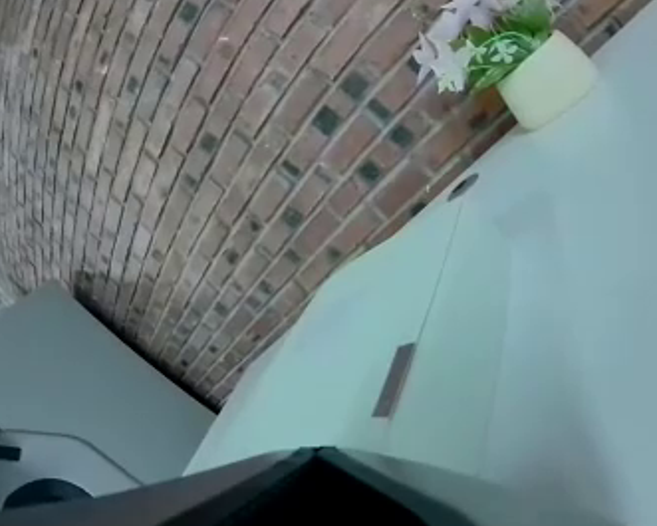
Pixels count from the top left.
The brick wall near (177, 54) is how far from the camera in centimetres? Round it. Tell me briefly.
50 cm from the camera.
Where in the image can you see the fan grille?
This photo doesn't show any fan grille.
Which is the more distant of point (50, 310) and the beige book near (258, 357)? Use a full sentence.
I can't answer that: there isn't a beige book in the photo.
